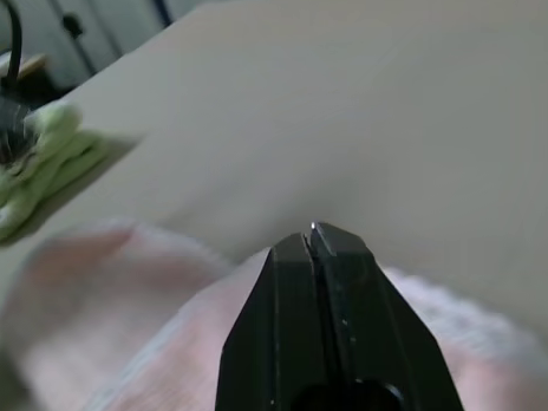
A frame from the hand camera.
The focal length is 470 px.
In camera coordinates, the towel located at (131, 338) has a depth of 9.8 inches.
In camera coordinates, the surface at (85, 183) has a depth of 17.6 inches.
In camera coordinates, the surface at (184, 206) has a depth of 13.7 inches.
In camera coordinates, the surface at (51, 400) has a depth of 9.5 inches.
